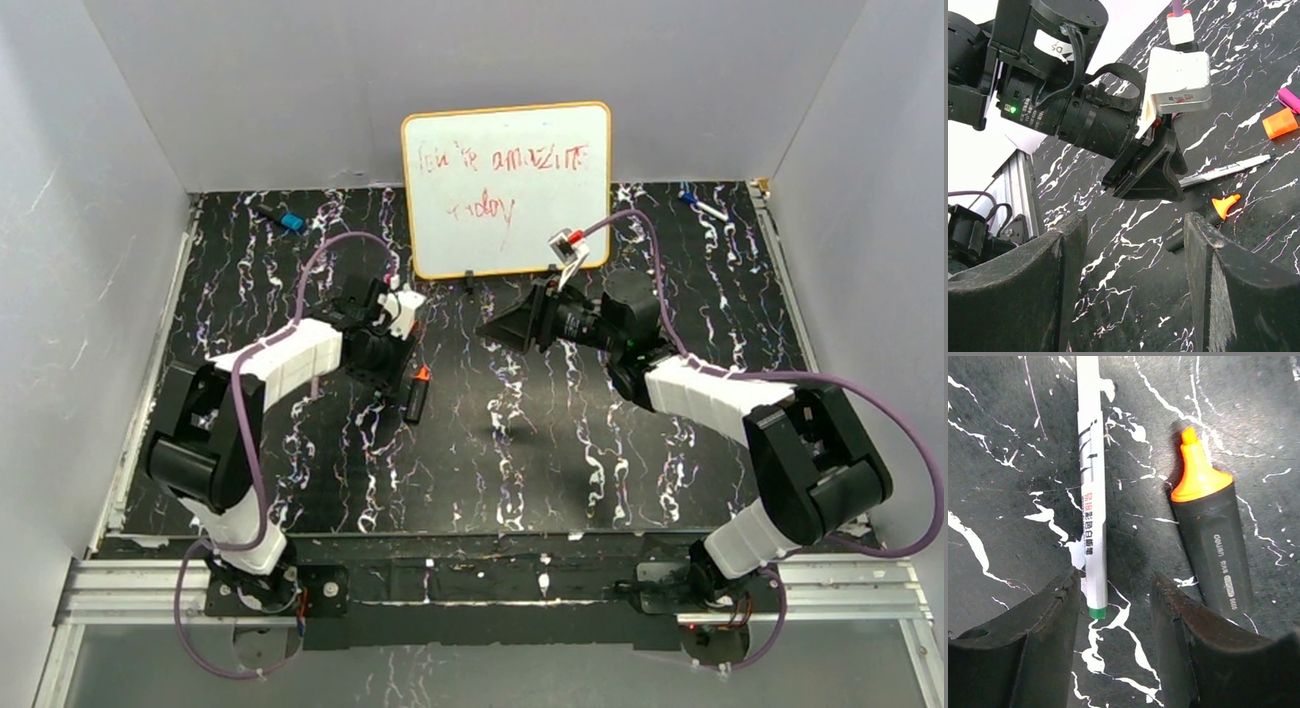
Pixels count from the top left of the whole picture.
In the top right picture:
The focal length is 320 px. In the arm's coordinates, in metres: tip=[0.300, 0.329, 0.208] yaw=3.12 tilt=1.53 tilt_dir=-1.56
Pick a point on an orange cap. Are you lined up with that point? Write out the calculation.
Orange cap: at (1280, 123)
Spot straight below the gripper: (1272, 308)
Error right in the image ~ 0.058 m
Error up in the image ~ 0.173 m
Image right, in the arm's axes = (cos(yaw), sin(yaw)) = (cos(3.12), sin(3.12)) = (-1.000, 0.022)
Image up, in the arm's axes = (-sin(yaw), cos(yaw)) = (-0.022, -1.000)
Move = error right * image right + error up * image up = 0.058 * (-1.000, 0.022) + 0.173 * (-0.022, -1.000) = (-0.062, -0.172) m
Target = tip + move = (0.300, 0.329) + (-0.062, -0.172) = (0.238, 0.157) m
Distance to move = sqrt((-0.062)**2 + (-0.172)**2) = 0.183 m
Lined up (within 0.02 m)? 0.183 >= 0.02, so no
